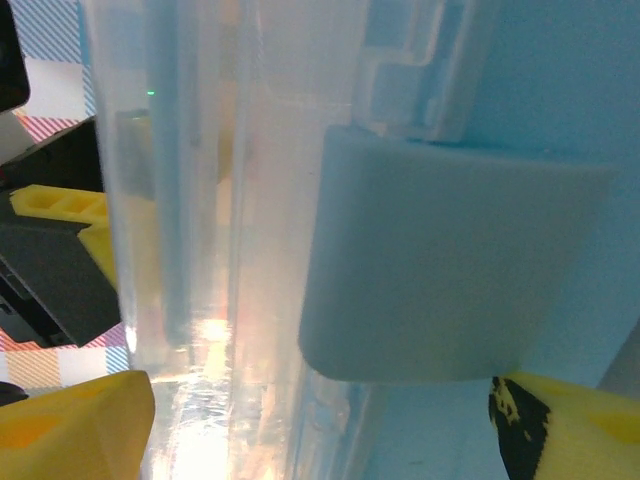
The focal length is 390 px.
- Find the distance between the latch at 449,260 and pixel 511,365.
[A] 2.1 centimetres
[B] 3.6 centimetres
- B
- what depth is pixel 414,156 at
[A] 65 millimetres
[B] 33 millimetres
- A
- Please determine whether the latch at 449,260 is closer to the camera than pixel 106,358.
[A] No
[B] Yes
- B
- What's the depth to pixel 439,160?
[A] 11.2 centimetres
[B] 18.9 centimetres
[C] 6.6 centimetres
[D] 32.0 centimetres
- C
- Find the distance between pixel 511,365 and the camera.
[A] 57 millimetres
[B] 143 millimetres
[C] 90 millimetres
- C
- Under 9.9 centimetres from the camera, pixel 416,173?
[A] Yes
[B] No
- A
